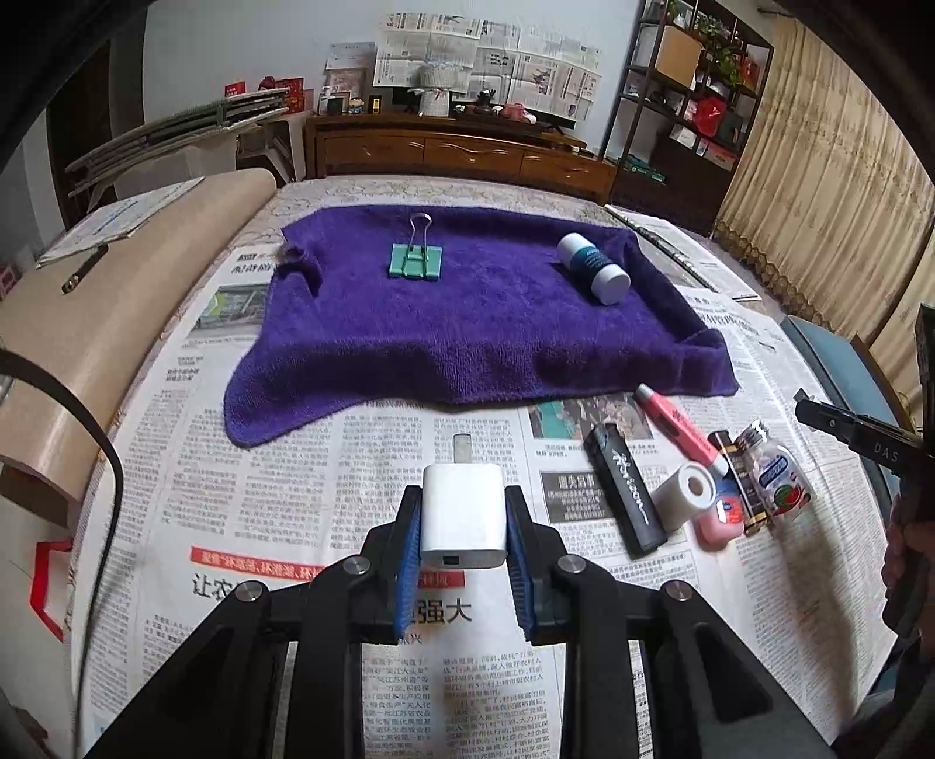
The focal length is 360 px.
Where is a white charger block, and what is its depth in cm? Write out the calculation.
Location: (462, 496)
Edge pixels: (421, 516), (505, 516)
Apparent size = 505 - 421 = 84 px
Actual size ≈ 2.4 cm
Depth = focal length * actual size / apparent size = 360 * 2.4 / 84 = 10.3 cm
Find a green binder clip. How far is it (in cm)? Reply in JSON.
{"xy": [414, 262], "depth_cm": 27.4}
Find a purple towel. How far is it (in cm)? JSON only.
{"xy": [514, 349], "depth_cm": 19.4}
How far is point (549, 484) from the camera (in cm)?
18.3
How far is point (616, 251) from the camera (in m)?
0.343
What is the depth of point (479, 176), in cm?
175.4
